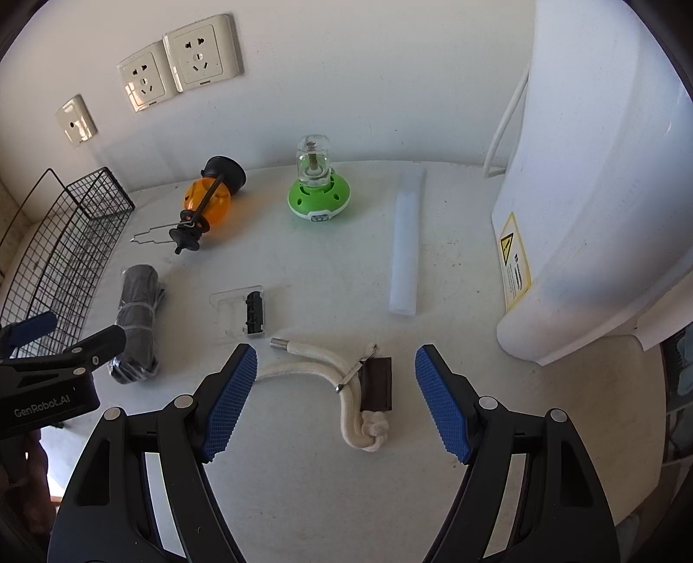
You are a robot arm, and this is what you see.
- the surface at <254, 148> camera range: 312 millimetres
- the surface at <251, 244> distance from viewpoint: 263 millimetres
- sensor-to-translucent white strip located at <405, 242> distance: 242 millimetres
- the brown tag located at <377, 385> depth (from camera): 171 millimetres
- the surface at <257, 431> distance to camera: 174 millimetres
